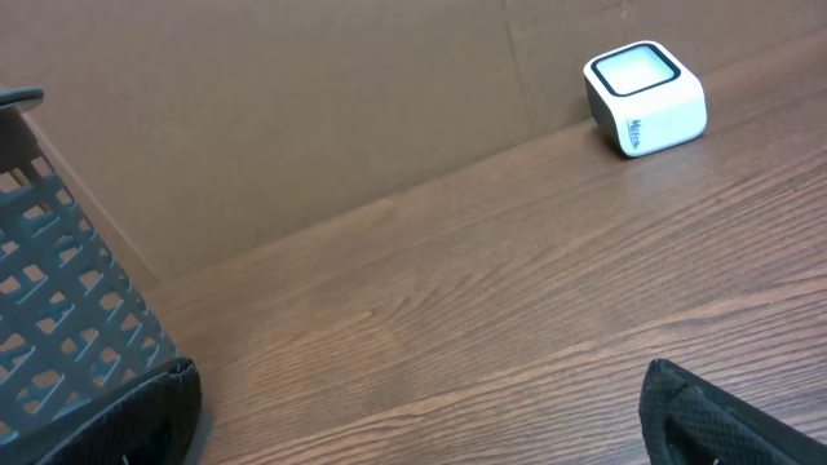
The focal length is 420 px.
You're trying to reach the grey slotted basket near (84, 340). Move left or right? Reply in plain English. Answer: Compared with the jaws, the grey slotted basket near (84, 340) is off to the left.
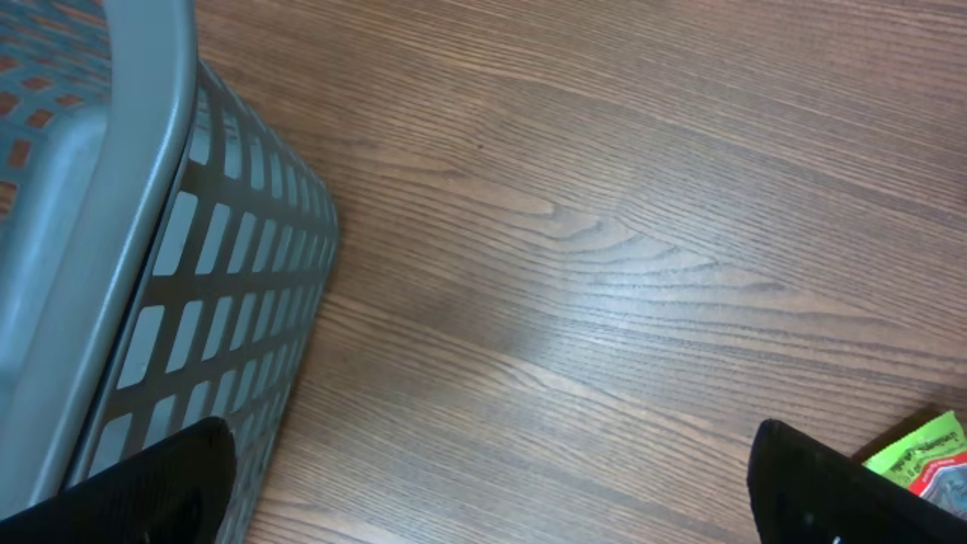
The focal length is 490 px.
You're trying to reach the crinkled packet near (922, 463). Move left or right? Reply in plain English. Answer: Compared with the jaws, the crinkled packet near (922, 463) is off to the right.
